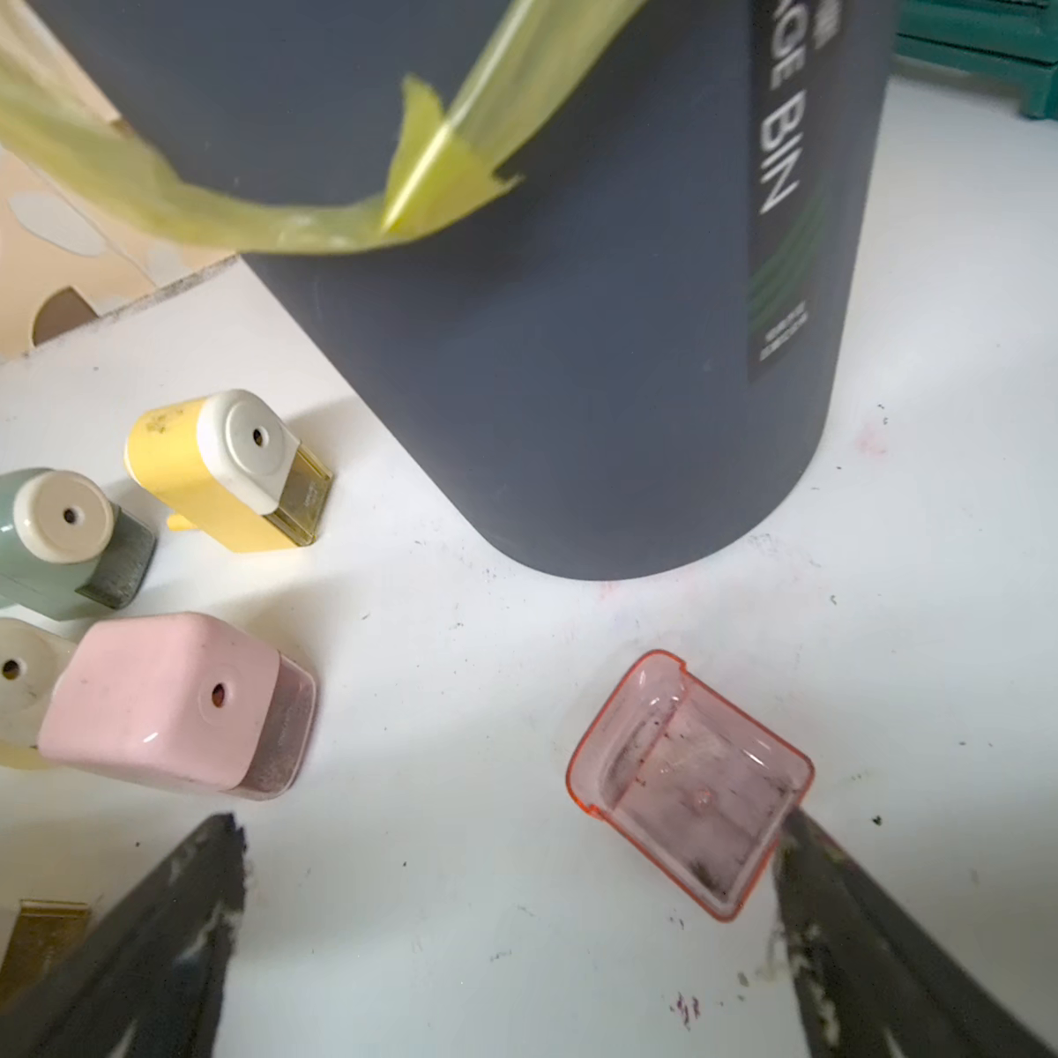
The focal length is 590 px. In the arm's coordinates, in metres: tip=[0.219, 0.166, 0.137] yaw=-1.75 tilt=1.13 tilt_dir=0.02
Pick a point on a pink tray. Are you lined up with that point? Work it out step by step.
Pink tray: pixel (686, 783)
Spot straight below the gripper: (663, 922)
Gap right in the image ≈ 0.013 m
Gap up in the image ≈ 0.038 m
Image right, in the arm's axes = (cos(yaw), sin(yaw)) = (cos(-1.75), sin(-1.75)) = (-0.178, -0.984)
Image up, in the arm's axes = (-sin(yaw), cos(yaw)) = (0.984, -0.178)
Move = gap right × image right + gap up × image up = 0.013 × (-0.178, -0.984) + 0.038 × (0.984, -0.178) = (0.035, -0.020) m
Goal = tip + move = (0.219, 0.166) + (0.035, -0.020) = (0.254, 0.146) m
Distance to move = √(0.035² + (-0.020)²) = 0.040 m
Lined up (within 0.02 m)? 0.040 ≥ 0.02, so no
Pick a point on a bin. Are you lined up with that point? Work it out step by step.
Bin: pixel (562, 367)
Spot straight below the gripper: (663, 922)
Gap right in the image ≈ 0.012 m (as if seen from straight overhead; perspective puts the point's pixel left of the landing spot)
Gap up in the image ≈ 0.107 m
Image right, in the arm's axes = (cos(yaw), sin(yaw)) = (cos(-1.75), sin(-1.75)) = (-0.178, -0.984)
Image up, in the arm's axes = (-sin(yaw), cos(yaw)) = (0.984, -0.178)
Move = gap right × image right + gap up × image up = 0.012 × (-0.178, -0.984) + 0.107 × (0.984, -0.178) = (0.103, -0.031) m
Goal = tip + move = (0.219, 0.166) + (0.103, -0.031) = (0.322, 0.135) m
Distance to move = √(0.103² + (-0.031)²) = 0.108 m
Lined up (within 0.02 m)? 0.108 ≥ 0.02, so no
